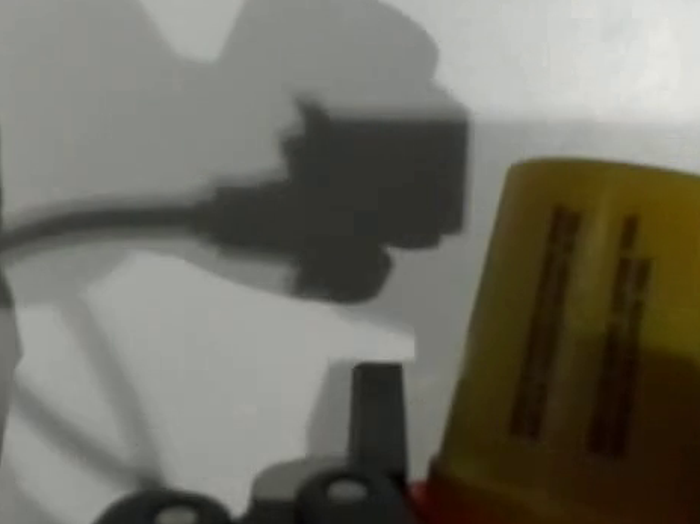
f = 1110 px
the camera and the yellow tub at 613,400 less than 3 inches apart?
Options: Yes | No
No
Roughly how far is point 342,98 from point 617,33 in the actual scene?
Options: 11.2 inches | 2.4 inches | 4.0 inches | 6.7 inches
2.4 inches
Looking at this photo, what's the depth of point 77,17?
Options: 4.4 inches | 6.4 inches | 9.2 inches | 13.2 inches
9.2 inches
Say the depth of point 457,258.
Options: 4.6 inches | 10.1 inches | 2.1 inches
10.1 inches
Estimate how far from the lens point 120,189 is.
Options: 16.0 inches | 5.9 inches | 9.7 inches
9.7 inches
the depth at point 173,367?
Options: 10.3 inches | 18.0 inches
10.3 inches
